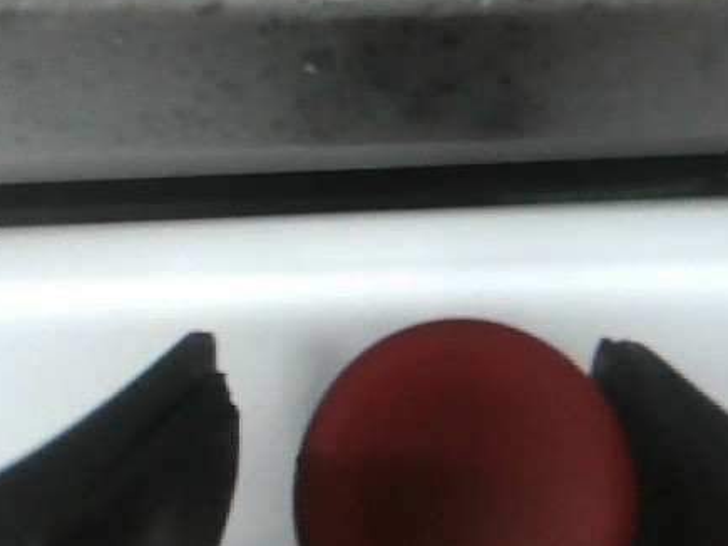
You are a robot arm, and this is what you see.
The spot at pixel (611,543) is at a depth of 9.1 centimetres.
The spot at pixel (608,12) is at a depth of 8.7 centimetres.
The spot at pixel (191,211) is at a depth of 18.1 centimetres.
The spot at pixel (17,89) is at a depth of 10.8 centimetres.
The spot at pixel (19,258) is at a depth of 18.2 centimetres.
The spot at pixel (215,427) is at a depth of 10.9 centimetres.
